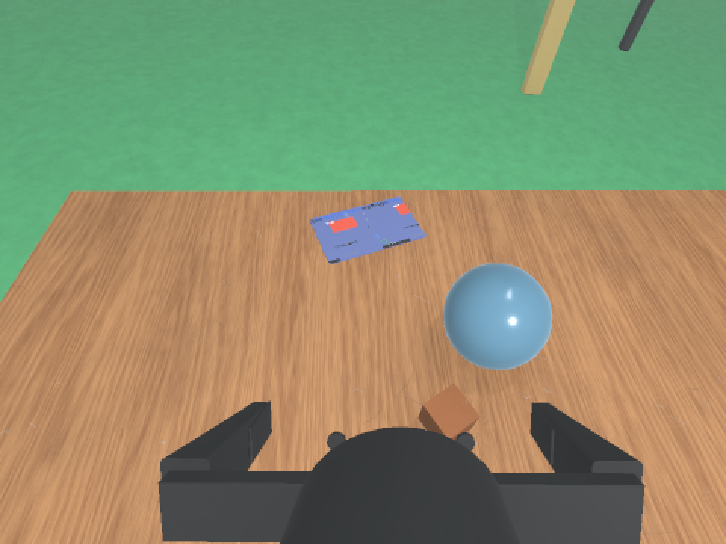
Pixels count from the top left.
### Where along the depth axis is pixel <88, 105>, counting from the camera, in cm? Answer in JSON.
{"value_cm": 187.5}

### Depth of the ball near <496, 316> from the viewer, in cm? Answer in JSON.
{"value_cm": 20.9}

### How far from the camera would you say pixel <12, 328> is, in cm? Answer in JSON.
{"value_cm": 27.6}

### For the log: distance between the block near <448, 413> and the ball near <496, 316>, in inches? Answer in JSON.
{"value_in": 2.4}

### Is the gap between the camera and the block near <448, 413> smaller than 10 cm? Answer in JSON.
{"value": false}

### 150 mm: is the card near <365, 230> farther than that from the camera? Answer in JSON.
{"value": true}

